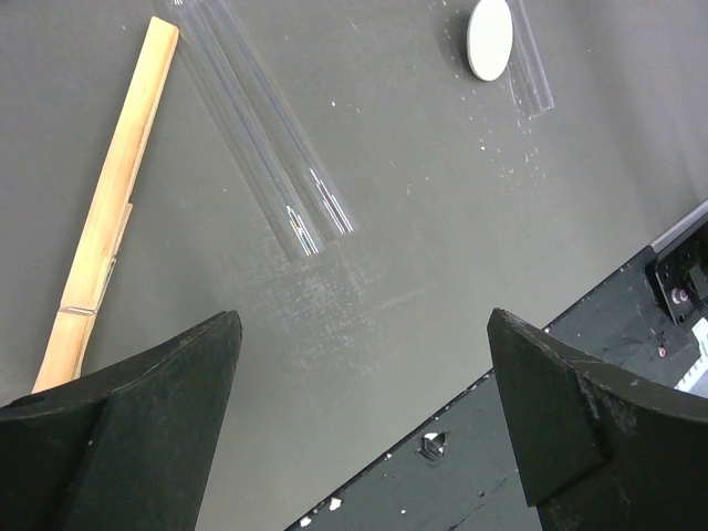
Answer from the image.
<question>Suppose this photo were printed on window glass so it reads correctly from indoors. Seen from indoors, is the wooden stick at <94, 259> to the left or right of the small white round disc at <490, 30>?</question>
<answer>Left.</answer>
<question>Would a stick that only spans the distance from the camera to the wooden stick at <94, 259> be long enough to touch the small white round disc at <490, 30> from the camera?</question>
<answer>No.</answer>
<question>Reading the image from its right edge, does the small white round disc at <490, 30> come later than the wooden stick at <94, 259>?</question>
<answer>No.</answer>
